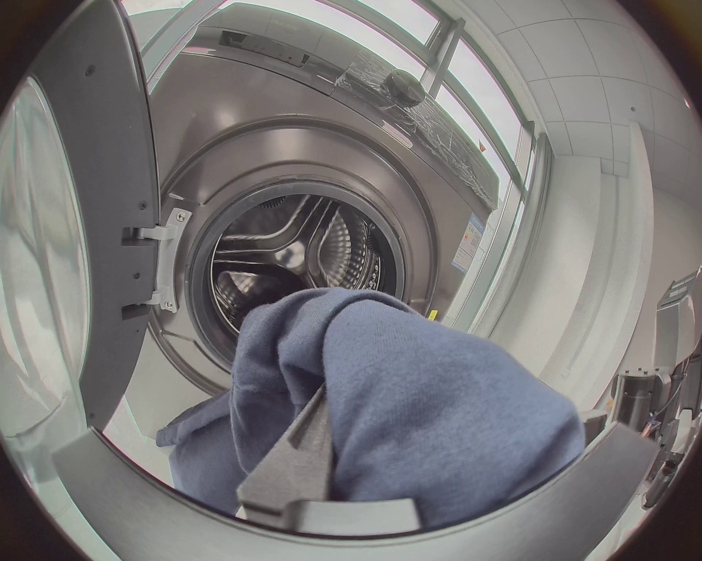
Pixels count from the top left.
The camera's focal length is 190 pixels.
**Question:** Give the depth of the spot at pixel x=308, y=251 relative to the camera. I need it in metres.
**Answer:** The camera is 0.509 m from the spot at pixel x=308, y=251.

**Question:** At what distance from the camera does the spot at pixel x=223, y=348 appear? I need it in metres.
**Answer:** Estimated at 0.231 m.

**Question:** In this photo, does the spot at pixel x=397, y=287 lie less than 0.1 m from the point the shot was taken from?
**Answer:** No.

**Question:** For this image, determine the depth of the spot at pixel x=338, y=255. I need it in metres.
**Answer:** Looks like 0.572 m.

